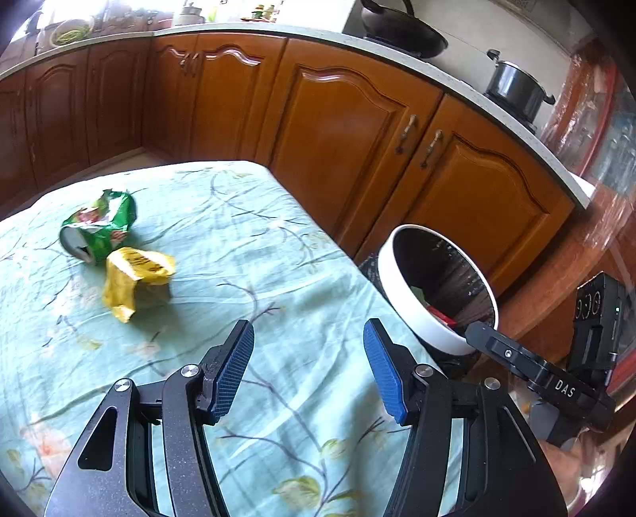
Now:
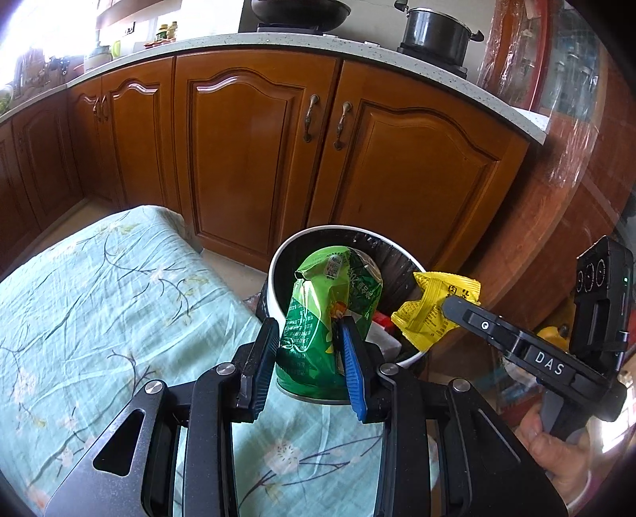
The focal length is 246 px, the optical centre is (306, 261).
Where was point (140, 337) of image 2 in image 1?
[261, 273]
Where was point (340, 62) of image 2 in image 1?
[442, 94]
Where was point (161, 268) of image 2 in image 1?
[282, 218]
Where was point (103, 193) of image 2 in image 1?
[165, 147]
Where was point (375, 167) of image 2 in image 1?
[448, 193]
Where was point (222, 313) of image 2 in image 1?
[346, 271]
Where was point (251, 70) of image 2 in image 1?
[362, 75]
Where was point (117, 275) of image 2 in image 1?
[231, 211]
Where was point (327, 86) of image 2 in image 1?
[426, 112]
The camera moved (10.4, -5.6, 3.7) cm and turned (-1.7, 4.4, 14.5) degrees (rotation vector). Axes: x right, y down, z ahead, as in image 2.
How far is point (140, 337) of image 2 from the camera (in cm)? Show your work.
Same point in image 1: (261, 273)
Lens distortion: too large to triangulate
Depth: about 19.0 cm
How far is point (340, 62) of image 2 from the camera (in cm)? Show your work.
Same point in image 1: (442, 94)
Lens distortion: too large to triangulate
Depth: about 36.8 cm
